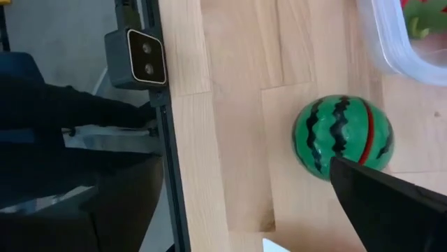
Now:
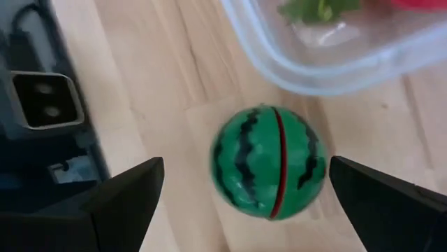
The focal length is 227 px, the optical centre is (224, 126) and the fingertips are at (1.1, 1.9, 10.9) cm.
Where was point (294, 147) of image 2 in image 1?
[376, 128]
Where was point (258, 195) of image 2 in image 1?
[345, 157]
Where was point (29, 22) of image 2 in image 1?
out of view
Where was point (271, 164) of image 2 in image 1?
[360, 136]
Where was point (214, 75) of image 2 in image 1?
[295, 64]
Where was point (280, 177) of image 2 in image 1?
[365, 147]
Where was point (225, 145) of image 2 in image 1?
[321, 117]
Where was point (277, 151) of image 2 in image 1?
[366, 128]
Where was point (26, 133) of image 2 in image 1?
[133, 82]
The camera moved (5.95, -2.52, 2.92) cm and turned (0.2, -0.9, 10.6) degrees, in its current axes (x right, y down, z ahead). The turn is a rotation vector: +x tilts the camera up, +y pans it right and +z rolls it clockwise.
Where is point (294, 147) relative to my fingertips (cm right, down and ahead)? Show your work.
Match in image 1: (376, 128)
Lens distortion: small
Without the rotation = (376, 128) rotated by (-0.2, 0.9, -10.6) degrees = (379, 100)
Disparity in x = 379 - 294 = 85 px
Pixels from centre = 379 - 224 = 155 px
Depth = (focal length * move right - pixels from centre * move ahead) / disparity = (227 * 5.95 - 155 * 2.92) / 85 = (1350.65 - 452.6) / 85 = 898.05 / 85 = 10.6 cm
Right of the camera = (x - centre x) * depth / focal length = (294 - 224) * 10.6 / 227 = 3.3 cm
Down from the camera = (y - centre y) * depth / focal length = (147 - 126) * 10.6 / 227 = 1.0 cm
Offset = (right, down, depth) - fingertips = (3.3, 1.0, 10.6) - (1.1, 1.9, 10.9) = (2.2, -0.9, -0.3) cm
Between the fingers? maybe
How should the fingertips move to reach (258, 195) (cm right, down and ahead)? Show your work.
Match in image 1: (345, 157)
Lens distortion: small
Without the rotation = (345, 157) rotated by (-0.2, 0.9, -10.6) degrees = (353, 135)
Disparity in x = 353 - 258 = 95 px
Pixels from centre = 353 - 224 = 129 px
Depth = (focal length * move right - pixels from centre * move ahead) / disparity = (227 * 5.95 - 129 * 2.92) / 95 = (1350.65 - 376.68) / 95 = 973.97 / 95 = 10.3 cm
Right of the camera = (x - centre x) * depth / focal length = (258 - 224) * 10.3 / 227 = 1.5 cm
Down from the camera = (y - centre y) * depth / focal length = (195 - 126) * 10.3 / 227 = 3.1 cm
Offset = (right, down, depth) - fingertips = (1.5, 3.1, 10.3) - (1.1, 1.9, 10.9) = (0.4, 1.2, -0.6) cm
Between the fingers? yes
